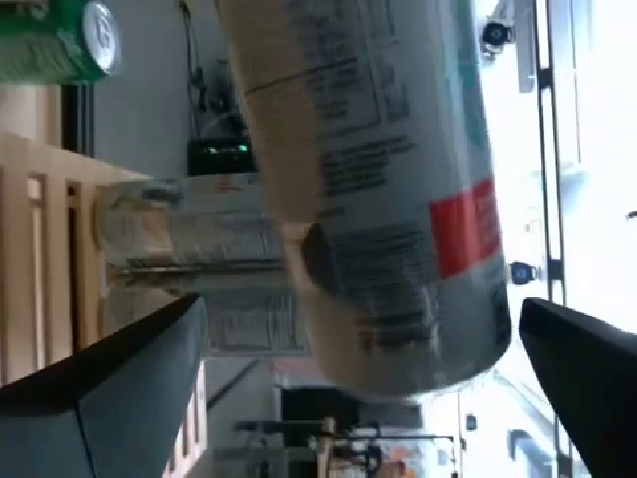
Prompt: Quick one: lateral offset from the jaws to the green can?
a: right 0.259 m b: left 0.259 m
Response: b

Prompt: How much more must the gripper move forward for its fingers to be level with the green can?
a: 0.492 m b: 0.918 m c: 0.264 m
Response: c

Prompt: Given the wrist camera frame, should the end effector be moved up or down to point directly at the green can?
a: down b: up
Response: b

